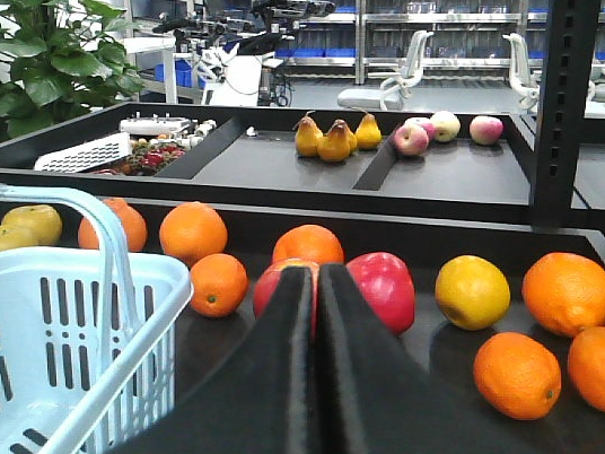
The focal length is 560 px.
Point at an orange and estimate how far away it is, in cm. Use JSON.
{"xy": [518, 376], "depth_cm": 48.3}
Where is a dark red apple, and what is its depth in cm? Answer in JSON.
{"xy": [383, 277], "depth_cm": 59.4}
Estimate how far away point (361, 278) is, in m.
0.597
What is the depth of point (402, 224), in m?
0.788
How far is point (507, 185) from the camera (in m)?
1.130
